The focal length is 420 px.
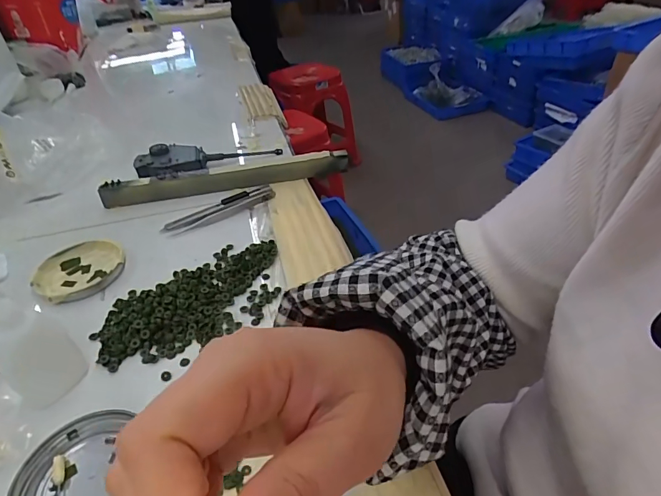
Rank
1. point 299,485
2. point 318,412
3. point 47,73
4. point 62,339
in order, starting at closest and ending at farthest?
point 299,485 < point 318,412 < point 62,339 < point 47,73

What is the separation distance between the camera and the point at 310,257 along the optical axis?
41.2 centimetres

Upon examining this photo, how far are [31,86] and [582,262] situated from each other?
1.087 meters

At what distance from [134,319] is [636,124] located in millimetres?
358

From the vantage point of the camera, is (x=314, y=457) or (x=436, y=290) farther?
(x=436, y=290)

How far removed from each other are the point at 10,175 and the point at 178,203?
0.723 ft

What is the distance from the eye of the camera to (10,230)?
48.6cm

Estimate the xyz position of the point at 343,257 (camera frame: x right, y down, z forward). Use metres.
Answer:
(0.013, 0.009, 0.423)

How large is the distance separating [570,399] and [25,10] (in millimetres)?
1351

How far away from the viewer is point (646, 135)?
0.679ft

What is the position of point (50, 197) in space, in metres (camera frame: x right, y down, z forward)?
(-0.361, -0.065, 0.543)

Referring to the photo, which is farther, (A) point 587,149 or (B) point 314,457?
(A) point 587,149

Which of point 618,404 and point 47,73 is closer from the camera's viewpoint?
point 618,404

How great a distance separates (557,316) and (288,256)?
0.234 m

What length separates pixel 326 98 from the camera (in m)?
2.049

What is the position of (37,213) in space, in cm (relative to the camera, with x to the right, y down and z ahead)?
(-36.0, -4.3, 51.7)

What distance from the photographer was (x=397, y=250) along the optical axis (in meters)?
0.331

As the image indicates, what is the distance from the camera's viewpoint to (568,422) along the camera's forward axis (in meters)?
0.249

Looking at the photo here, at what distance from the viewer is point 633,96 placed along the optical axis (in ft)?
0.688

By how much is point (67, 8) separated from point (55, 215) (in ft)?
2.938

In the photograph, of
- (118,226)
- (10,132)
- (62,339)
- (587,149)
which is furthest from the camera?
(10,132)

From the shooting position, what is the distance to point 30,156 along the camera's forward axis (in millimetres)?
550

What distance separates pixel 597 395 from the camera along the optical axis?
23.2cm
